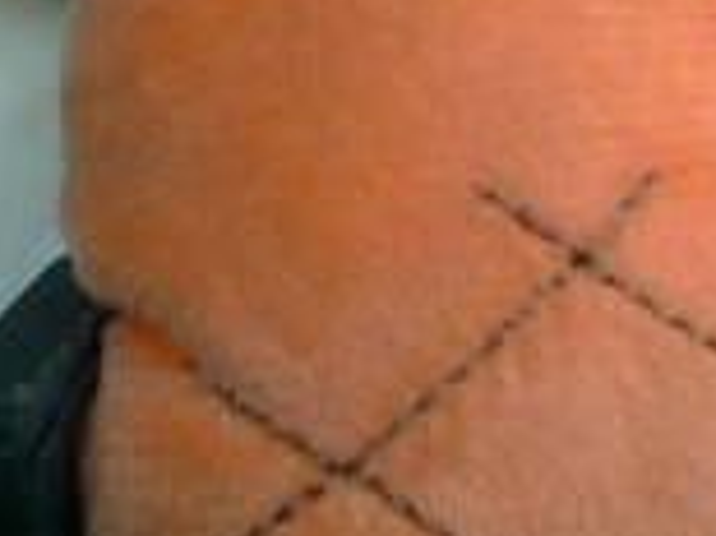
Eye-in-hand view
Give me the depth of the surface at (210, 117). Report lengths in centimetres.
Along the camera's viewing axis, the surface at (210, 117) is 6.6 cm out.
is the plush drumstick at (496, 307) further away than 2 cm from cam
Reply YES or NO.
YES
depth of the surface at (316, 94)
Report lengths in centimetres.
In this image, the depth of the surface at (316, 94) is roughly 6.4 cm.
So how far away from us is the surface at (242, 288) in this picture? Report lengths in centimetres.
The distance from the camera to the surface at (242, 288) is 6.4 cm.
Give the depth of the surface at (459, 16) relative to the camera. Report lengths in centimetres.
As far as I can tell, the surface at (459, 16) is 6.2 cm from the camera.
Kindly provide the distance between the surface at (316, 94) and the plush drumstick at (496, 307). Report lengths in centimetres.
Going straight from the surface at (316, 94) to the plush drumstick at (496, 307) covers 1.8 cm.
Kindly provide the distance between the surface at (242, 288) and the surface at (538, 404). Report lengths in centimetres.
The distance from the surface at (242, 288) to the surface at (538, 404) is 2.0 cm.
